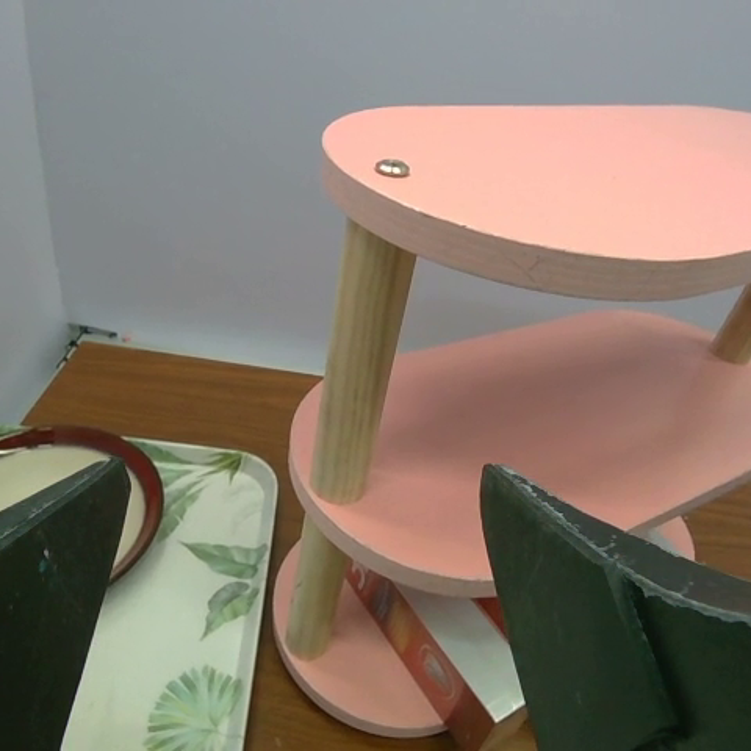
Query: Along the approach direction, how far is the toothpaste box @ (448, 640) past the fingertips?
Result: about 0.050 m
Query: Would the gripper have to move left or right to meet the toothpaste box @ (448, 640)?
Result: right
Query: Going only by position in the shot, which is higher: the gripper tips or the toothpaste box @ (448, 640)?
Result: the gripper tips
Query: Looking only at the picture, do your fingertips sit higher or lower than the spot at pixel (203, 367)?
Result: lower
